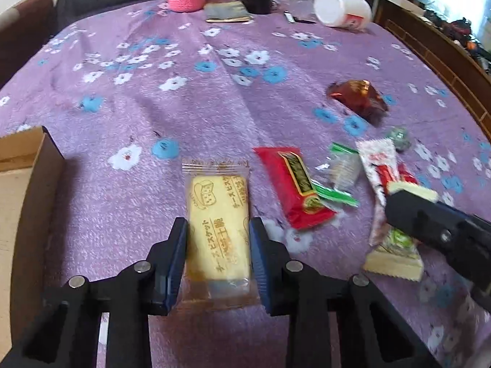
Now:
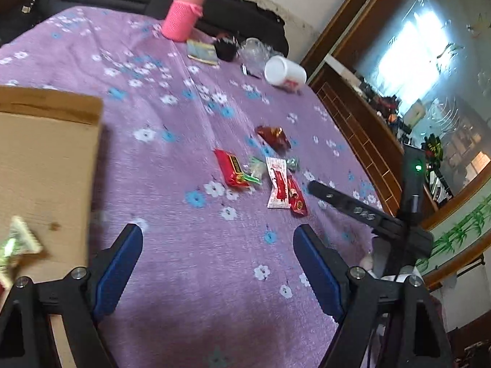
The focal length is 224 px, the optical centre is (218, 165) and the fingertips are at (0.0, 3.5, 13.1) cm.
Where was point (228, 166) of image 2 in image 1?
[285, 181]
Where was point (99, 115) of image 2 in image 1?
[37, 154]
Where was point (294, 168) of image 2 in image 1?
[403, 147]
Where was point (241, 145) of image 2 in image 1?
[308, 126]
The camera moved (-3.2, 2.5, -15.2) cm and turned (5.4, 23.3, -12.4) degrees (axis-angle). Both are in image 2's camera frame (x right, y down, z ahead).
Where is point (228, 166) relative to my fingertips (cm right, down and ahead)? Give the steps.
Match in image 1: (285, 181)
Lens distortion: small
With the camera's turn undone = (285, 181) rotated by (-5.4, -23.3, 12.4) degrees = (186, 206)
Parallax in x = 186 - 228 = -42 px
Pixels from centre = 186 - 218 = -32 px
Depth = (focal length * move right - pixels from centre * move ahead) / parallax = (224 * (-3.2) - (-32) * (-15.2)) / (-42) = (-716.8 - 486.4) / (-42) = -1203.2 / (-42) = 28.6 cm
Right of the camera = (x - centre x) * depth / focal length = (228 - 218) * 28.6 / 224 = 1.3 cm
Down from the camera = (y - centre y) * depth / focal length = (166 - 165) * 28.6 / 224 = 0.1 cm
From the fingertips = (right, down, depth) - fingertips = (1.3, 0.1, 28.6) - (0.0, 3.5, 13.1) = (1.3, -3.4, 15.5) cm
Would the fingertips close on that exact spot? no
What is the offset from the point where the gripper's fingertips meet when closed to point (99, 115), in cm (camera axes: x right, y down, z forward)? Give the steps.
Match in image 1: (37, 154)
Lens distortion: too large to triangulate
Estimated depth ≈ 21.5 cm
Right of the camera ≈ -13.0 cm
Down from the camera ≈ -5.4 cm
From the fingertips = (right, down, depth) - fingertips = (-13.0, -5.4, 21.5) - (0.0, 3.5, 13.1) = (-13.0, -8.9, 8.4) cm
Would the fingertips close on that exact spot? no
